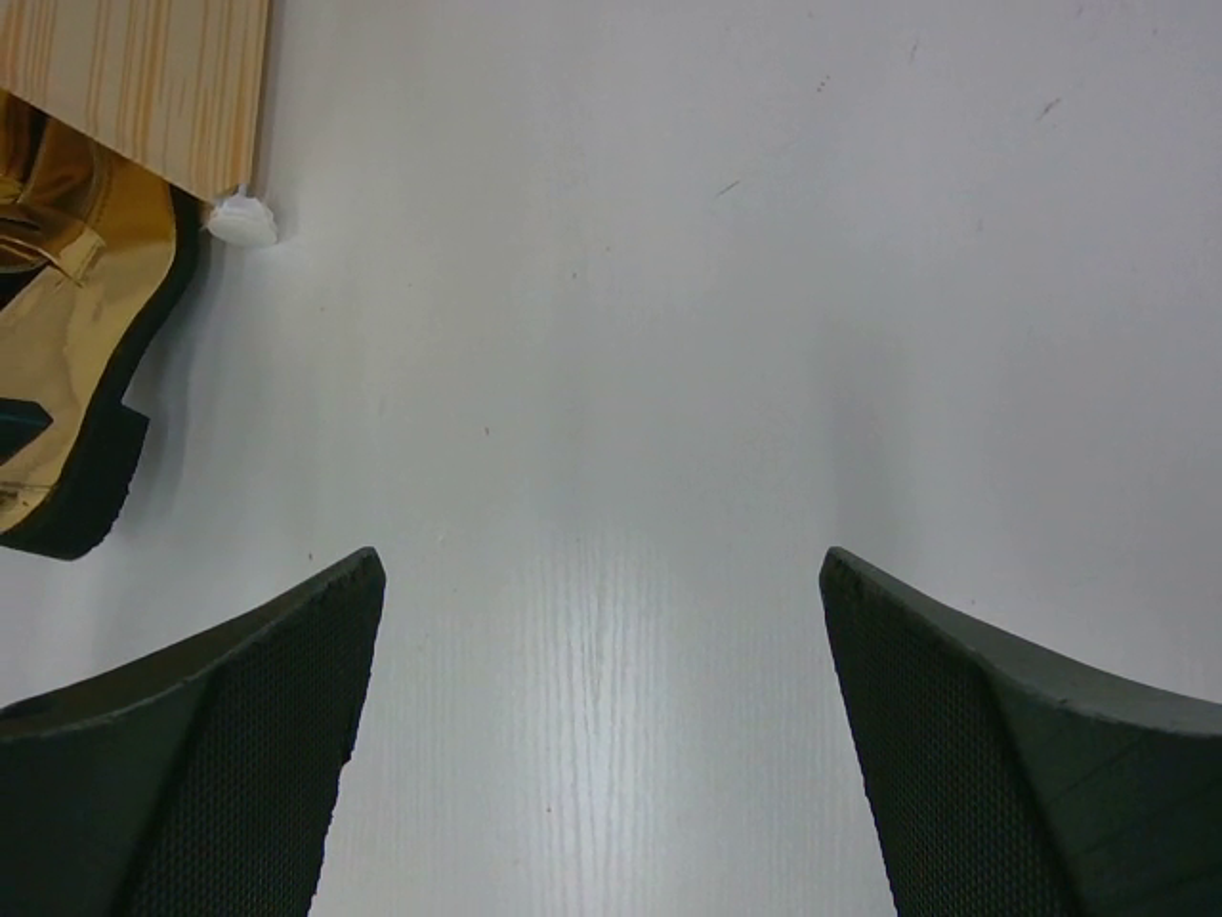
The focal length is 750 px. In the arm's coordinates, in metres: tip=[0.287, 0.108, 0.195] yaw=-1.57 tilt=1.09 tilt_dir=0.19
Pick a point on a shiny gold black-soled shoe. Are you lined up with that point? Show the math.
Shiny gold black-soled shoe: at (100, 239)
Spot straight below the gripper: (744, 585)
Offset right in the image ≈ -0.324 m
Offset up in the image ≈ 0.184 m
Image right, in the arm's axes = (cos(yaw), sin(yaw)) = (cos(-1.57), sin(-1.57)) = (0.001, -1.000)
Image up, in the arm's axes = (-sin(yaw), cos(yaw)) = (1.000, 0.001)
Move = offset right * image right + offset up * image up = -0.324 * (0.001, -1.000) + 0.184 * (1.000, 0.001) = (0.184, 0.324) m
Goal = tip + move = (0.287, 0.108) + (0.184, 0.324) = (0.471, 0.432) m
Length of the move = sqrt(0.184^2 + 0.324^2) = 0.373 m
Lined up (within 0.02 m)? 0.373 >= 0.02, so no
